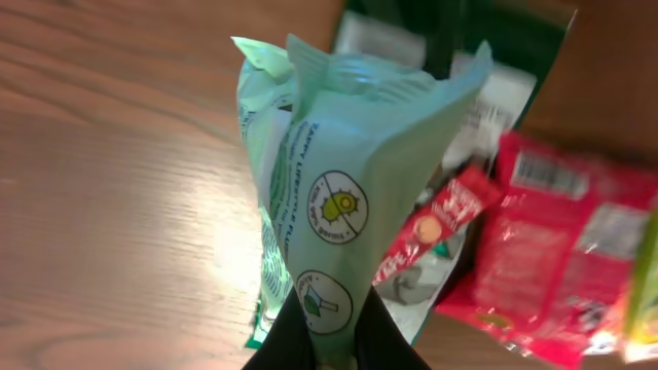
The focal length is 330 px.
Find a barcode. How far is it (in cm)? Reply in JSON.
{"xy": [540, 175], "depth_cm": 21.3}
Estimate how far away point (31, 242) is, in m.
0.255
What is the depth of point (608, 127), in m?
0.231
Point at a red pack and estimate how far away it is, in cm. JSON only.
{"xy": [538, 293], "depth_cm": 22.4}
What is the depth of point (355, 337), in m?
0.068
